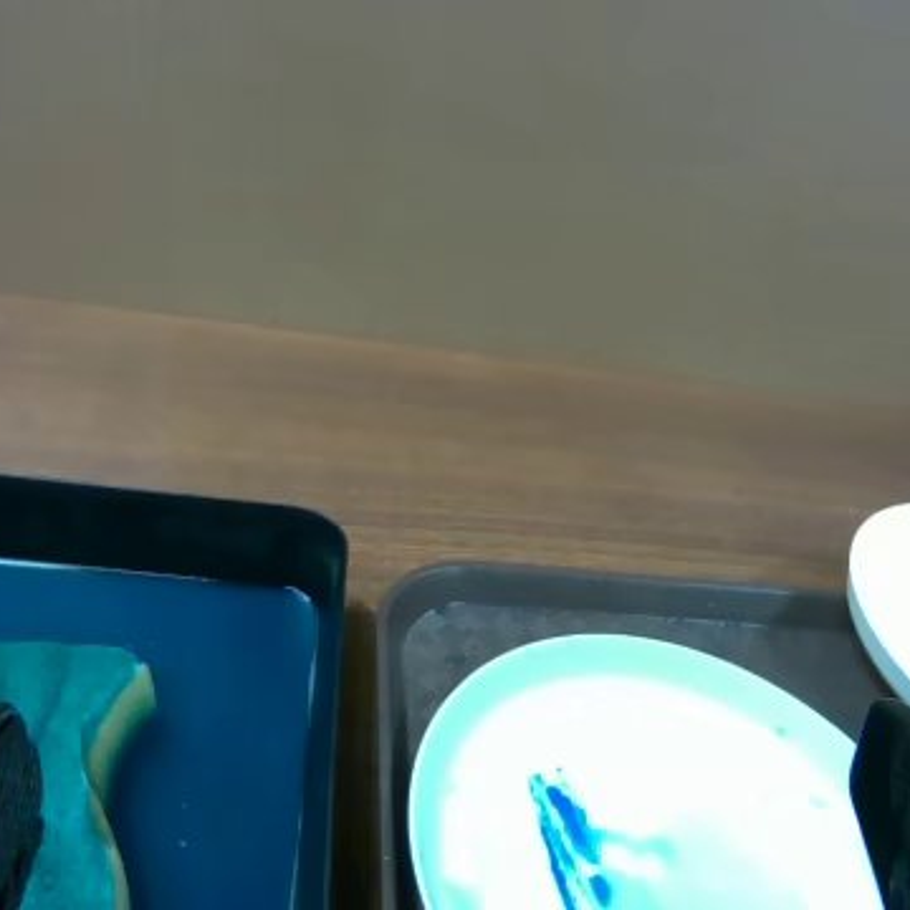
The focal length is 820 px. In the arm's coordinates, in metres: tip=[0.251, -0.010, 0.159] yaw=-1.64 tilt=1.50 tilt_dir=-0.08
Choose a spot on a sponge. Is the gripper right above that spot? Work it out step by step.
Sponge: at (77, 686)
Going straight down, the gripper lands: below the image
Gap right in the image: about -0.094 m
Gap up in the image: about 0.122 m
Image right, in the arm's axes = (cos(yaw), sin(yaw)) = (cos(-1.64), sin(-1.64)) = (-0.069, -0.998)
Image up, in the arm's axes = (-sin(yaw), cos(yaw)) = (0.998, -0.069)
Move = gap right * image right + gap up * image up = -0.094 * (-0.069, -0.998) + 0.122 * (0.998, -0.069) = (0.128, 0.085) m
New position = tip + move = (0.251, -0.010) + (0.128, 0.085) = (0.379, 0.075) m
Length of the move = sqrt(0.128^2 + 0.085^2) = 0.154 m
Lined up (within 0.02 m)? 0.154 >= 0.02, so no
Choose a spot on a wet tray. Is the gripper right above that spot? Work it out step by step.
Wet tray: at (463, 610)
Going straight down, the gripper lands: below the image
Gap right in the image: about 0.038 m
Gap up in the image: about 0.218 m
Image right, in the arm's axes = (cos(yaw), sin(yaw)) = (cos(-1.64), sin(-1.64)) = (-0.069, -0.998)
Image up, in the arm's axes = (-sin(yaw), cos(yaw)) = (0.998, -0.069)
Move = gap right * image right + gap up * image up = 0.038 * (-0.069, -0.998) + 0.218 * (0.998, -0.069) = (0.215, -0.053) m
New position = tip + move = (0.251, -0.010) + (0.215, -0.053) = (0.466, -0.063) m
Length of the move = sqrt(0.215^2 + (-0.053)^2) = 0.221 m
Lined up (within 0.02 m)? 0.221 >= 0.02, so no
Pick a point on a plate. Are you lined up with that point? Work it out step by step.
Plate: at (633, 779)
Going straight down, the gripper lands: below the image
Gap right in the image: about 0.101 m
Gap up in the image: about 0.135 m
Image right, in the arm's axes = (cos(yaw), sin(yaw)) = (cos(-1.64), sin(-1.64)) = (-0.069, -0.998)
Image up, in the arm's axes = (-sin(yaw), cos(yaw)) = (0.998, -0.069)
Move = gap right * image right + gap up * image up = 0.101 * (-0.069, -0.998) + 0.135 * (0.998, -0.069) = (0.128, -0.110) m
New position = tip + move = (0.251, -0.010) + (0.128, -0.110) = (0.379, -0.120) m
Length of the move = sqrt(0.128^2 + (-0.110)^2) = 0.169 m
Lined up (within 0.02 m)? 0.169 >= 0.02, so no
